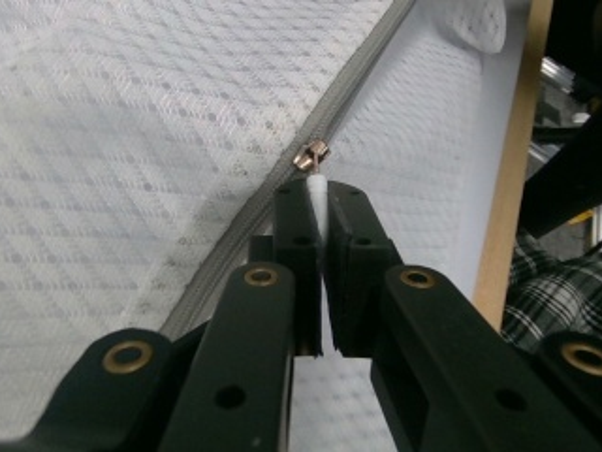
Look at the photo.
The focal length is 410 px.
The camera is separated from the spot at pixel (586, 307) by 29 centimetres.
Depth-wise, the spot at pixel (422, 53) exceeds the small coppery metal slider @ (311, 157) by 7 centimetres.
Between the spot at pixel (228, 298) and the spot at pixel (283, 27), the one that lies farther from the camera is the spot at pixel (283, 27).
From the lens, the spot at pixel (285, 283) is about 7 centimetres away.
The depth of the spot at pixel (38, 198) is 13 centimetres.
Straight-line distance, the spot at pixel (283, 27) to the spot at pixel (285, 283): 16 centimetres.
